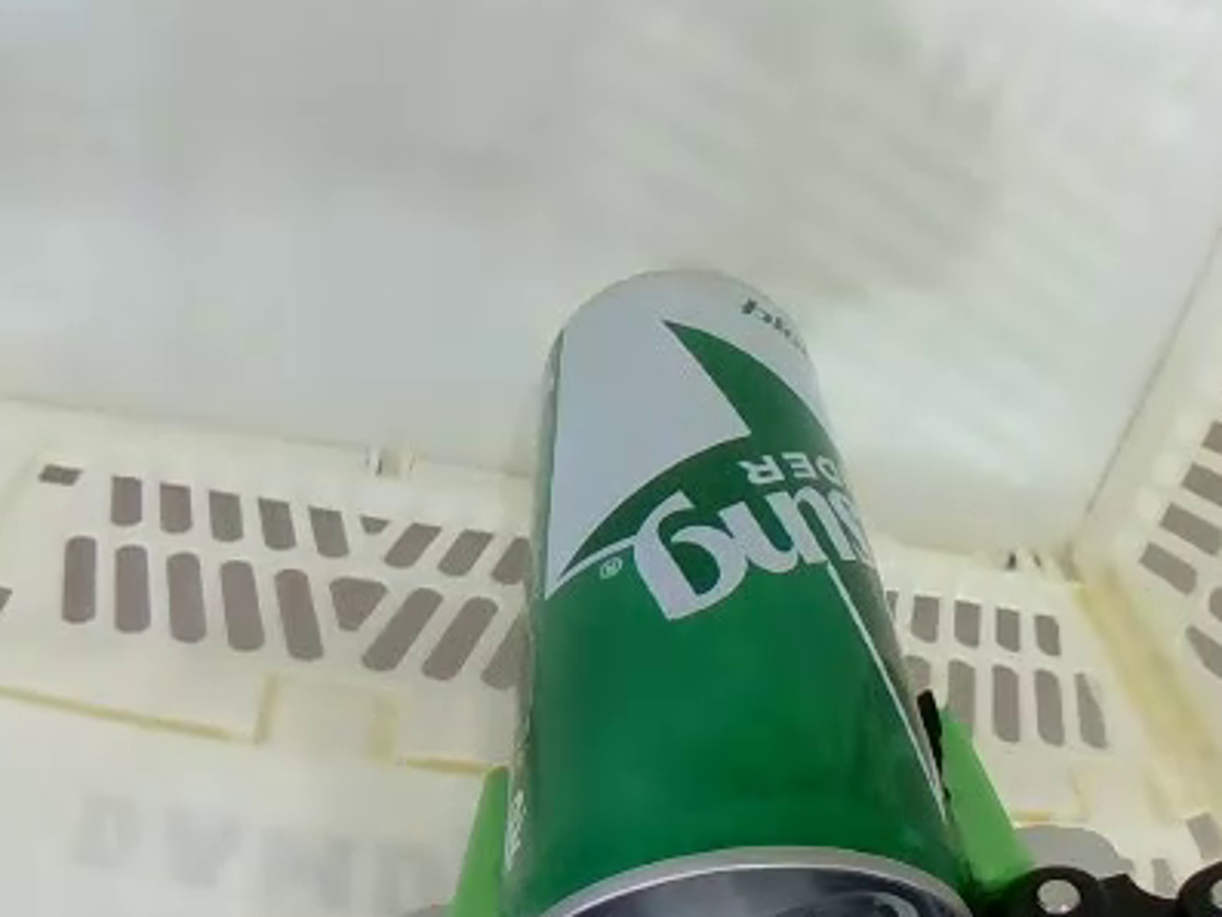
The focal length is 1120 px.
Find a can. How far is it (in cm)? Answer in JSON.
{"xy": [734, 875], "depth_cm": 11.0}
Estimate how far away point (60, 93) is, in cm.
20.1
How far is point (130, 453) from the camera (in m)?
0.233
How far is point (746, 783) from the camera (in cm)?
11.0
